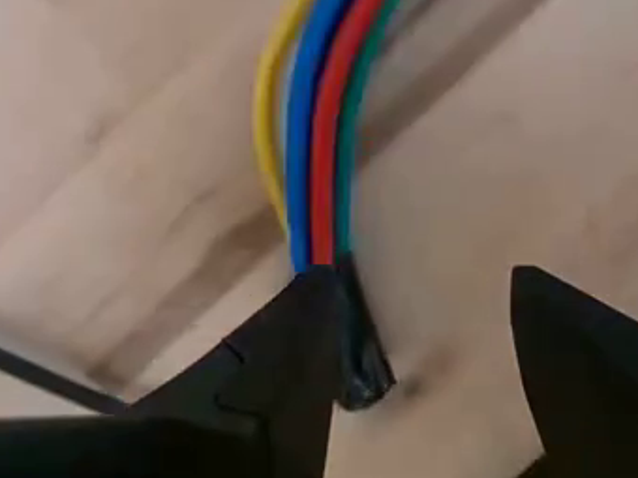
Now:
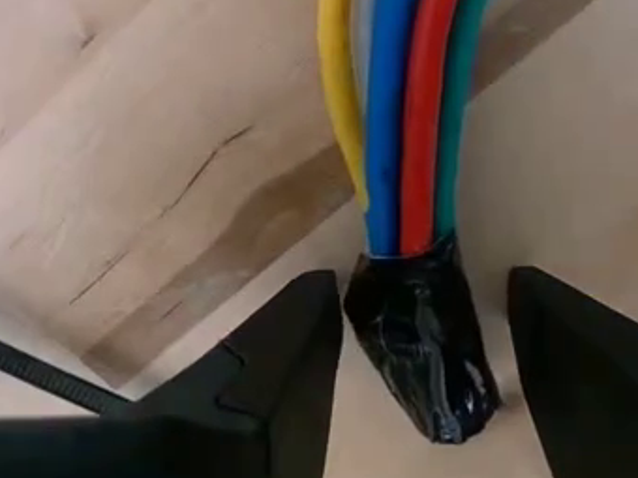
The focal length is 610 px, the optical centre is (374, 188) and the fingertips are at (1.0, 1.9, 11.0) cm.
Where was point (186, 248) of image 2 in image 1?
[167, 283]
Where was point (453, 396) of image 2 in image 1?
[355, 369]
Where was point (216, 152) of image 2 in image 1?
[187, 208]
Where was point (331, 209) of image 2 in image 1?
[272, 246]
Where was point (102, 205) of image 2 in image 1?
[105, 257]
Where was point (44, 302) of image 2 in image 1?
[61, 332]
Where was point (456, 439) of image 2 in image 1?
[360, 405]
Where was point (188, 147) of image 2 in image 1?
[168, 207]
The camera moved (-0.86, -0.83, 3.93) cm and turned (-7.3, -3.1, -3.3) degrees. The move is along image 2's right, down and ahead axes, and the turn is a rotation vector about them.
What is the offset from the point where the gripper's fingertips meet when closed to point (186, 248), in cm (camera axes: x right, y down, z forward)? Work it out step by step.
Match in image 1: (167, 283)
Lens distortion: small
Without the rotation = (167, 283) rotated by (7.3, 3.1, 3.3) degrees = (202, 193)
Parallax in y = 193 - 248 = -55 px
Pixels from centre = 193 - 188 = 5 px
Depth = (focal length × move down - pixels from centre × move ahead) / parallax = (610 × (-0.83) - 5 × 3.93) / (-55) = (-506.3 - 19.65) / (-55) = -525.95 / (-55) = 9.6 cm
Right of the camera = (x - centre x) × depth / focal length = (186 - 374) × 9.6 / 610 = -3.0 cm
Down from the camera = (y - centre y) × depth / focal length = (248 - 188) × 9.6 / 610 = 0.9 cm
Offset = (right, down, depth) - fingertips = (-3.0, 0.9, 9.6) - (1.0, 1.9, 11.0) = (-4.0, -1.0, -1.4) cm
Between the fingers? maybe
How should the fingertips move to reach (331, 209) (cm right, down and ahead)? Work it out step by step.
Match in image 1: (272, 246)
Lens distortion: small
Without the rotation = (272, 246) rotated by (7.3, 3.1, 3.3) degrees = (305, 163)
Parallax in y = 163 - 209 = -46 px
Pixels from centre = 163 - 188 = -25 px
Depth = (focal length × move down - pixels from centre × move ahead) / parallax = (610 × (-0.83) - (-25) × 3.93) / (-46) = (-506.3 - (-98.25)) / (-46) = -408.05 / (-46) = 8.9 cm
Right of the camera = (x - centre x) × depth / focal length = (331 - 374) × 8.9 / 610 = -0.6 cm
Down from the camera = (y - centre y) × depth / focal length = (209 - 188) × 8.9 / 610 = 0.3 cm
Offset = (right, down, depth) - fingertips = (-0.6, 0.3, 8.9) - (1.0, 1.9, 11.0) = (-1.6, -1.6, -2.1) cm
Between the fingers? no
